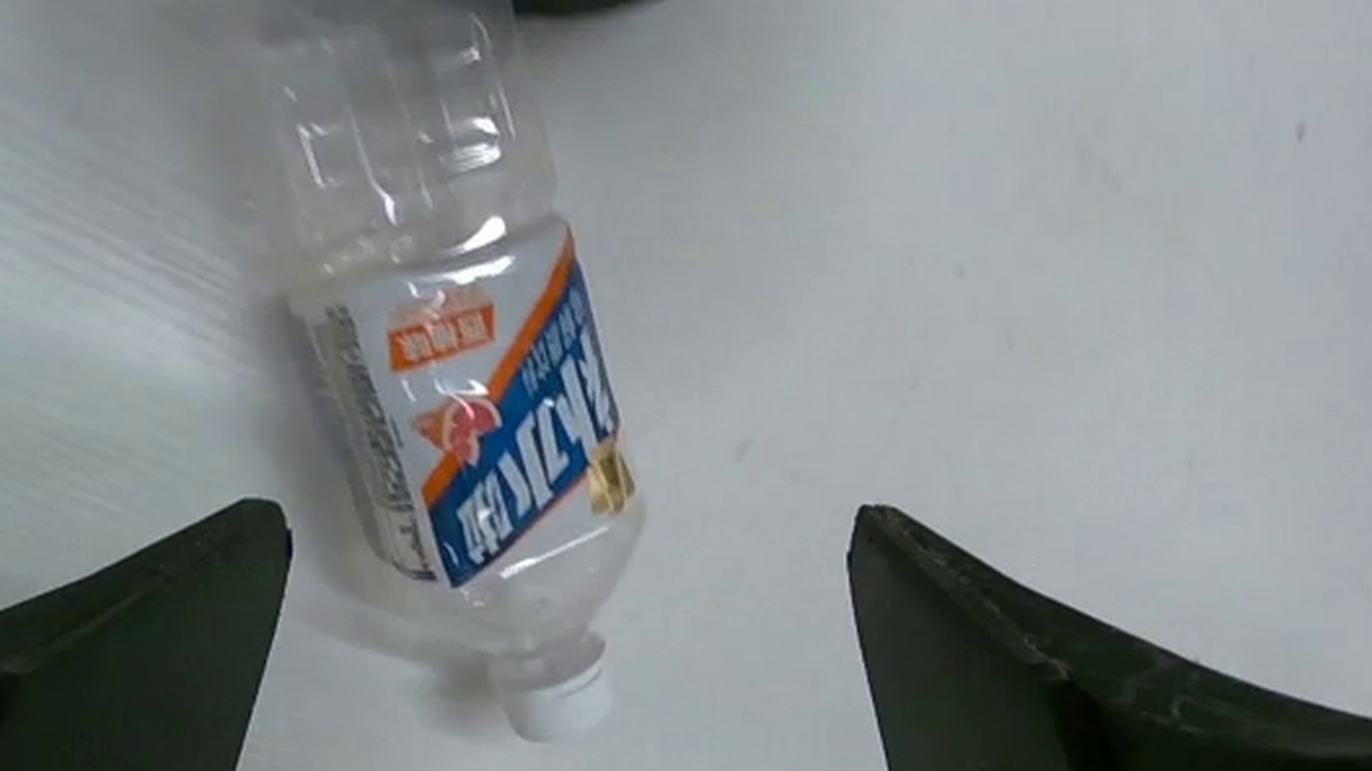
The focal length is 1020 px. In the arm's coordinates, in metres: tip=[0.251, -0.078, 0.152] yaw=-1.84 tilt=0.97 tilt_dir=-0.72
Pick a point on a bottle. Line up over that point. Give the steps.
Bottle: pixel (425, 260)
Going straight down, the gripper lands at: (333, 460)
Offset right in the picture ≈ 0.011 m
Offset up in the picture ≈ 0.046 m
Picture right, in the arm's axes = (cos(yaw), sin(yaw)) = (cos(-1.84), sin(-1.84)) = (-0.266, -0.964)
Picture up, in the arm's axes = (-sin(yaw), cos(yaw)) = (0.964, -0.266)
Move = offset right × picture right + offset up × picture up = 0.011 × (-0.266, -0.964) + 0.046 × (0.964, -0.266) = (0.041, -0.023) m
New position = tip + move = (0.251, -0.078) + (0.041, -0.023) = (0.292, -0.101) m
Distance to move = √(0.041² + (-0.023)²) = 0.047 m
Already lined up (within 0.02 m)? 0.047 ≥ 0.02, so no
